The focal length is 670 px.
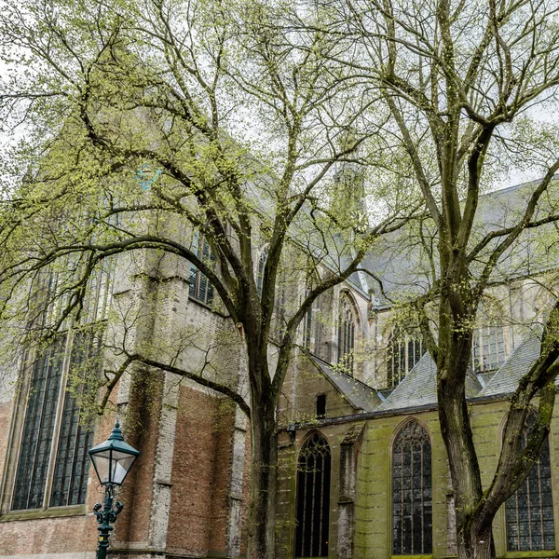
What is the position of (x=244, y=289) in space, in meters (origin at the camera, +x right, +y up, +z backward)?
(-0.56, -0.16, -10.83)

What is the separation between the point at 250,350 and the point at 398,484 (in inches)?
352

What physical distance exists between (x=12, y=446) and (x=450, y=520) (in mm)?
12660

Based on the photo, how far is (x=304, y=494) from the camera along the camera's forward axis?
62.6 feet

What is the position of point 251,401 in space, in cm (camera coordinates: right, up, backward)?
(-45, -192, -1065)

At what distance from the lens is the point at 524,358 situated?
716 inches

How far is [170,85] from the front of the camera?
11312mm

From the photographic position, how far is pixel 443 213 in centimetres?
968

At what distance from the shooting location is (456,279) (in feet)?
29.5

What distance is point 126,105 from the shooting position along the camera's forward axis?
39.2 feet

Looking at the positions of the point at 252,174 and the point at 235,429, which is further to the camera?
the point at 235,429

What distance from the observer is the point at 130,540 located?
16.1m

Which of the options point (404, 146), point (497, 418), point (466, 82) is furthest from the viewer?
point (497, 418)

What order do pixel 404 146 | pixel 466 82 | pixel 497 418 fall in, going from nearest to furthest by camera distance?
1. pixel 466 82
2. pixel 404 146
3. pixel 497 418

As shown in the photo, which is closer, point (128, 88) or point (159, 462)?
point (128, 88)

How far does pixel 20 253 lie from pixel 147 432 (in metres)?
7.10

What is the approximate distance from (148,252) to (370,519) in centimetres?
917

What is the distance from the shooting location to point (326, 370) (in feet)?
71.3

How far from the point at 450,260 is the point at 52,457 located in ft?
45.9

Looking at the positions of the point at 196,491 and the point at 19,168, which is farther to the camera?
the point at 196,491

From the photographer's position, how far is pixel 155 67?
11156 millimetres

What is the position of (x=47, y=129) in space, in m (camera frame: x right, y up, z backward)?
(-3.91, 2.51, -11.34)

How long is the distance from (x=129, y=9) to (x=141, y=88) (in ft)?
3.95
